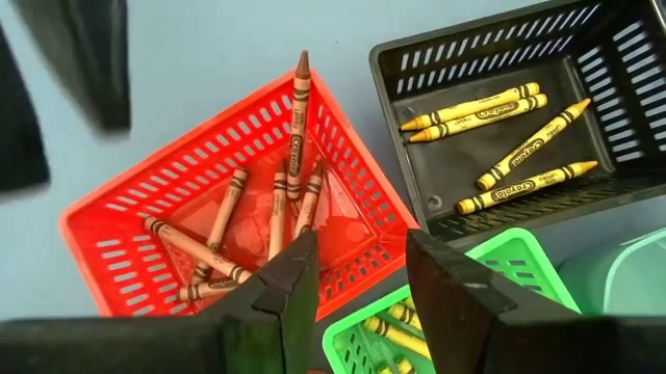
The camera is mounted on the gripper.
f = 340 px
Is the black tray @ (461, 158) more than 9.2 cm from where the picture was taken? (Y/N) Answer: Y
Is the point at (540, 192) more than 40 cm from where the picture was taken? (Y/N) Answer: N
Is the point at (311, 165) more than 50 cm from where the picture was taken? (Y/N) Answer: N
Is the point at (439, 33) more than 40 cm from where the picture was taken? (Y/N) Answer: N
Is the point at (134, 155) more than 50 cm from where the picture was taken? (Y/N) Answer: N
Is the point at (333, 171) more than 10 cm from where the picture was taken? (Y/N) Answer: Y
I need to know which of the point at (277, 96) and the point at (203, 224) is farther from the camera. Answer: point at (203, 224)
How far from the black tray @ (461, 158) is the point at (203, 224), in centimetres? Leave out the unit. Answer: 17.4
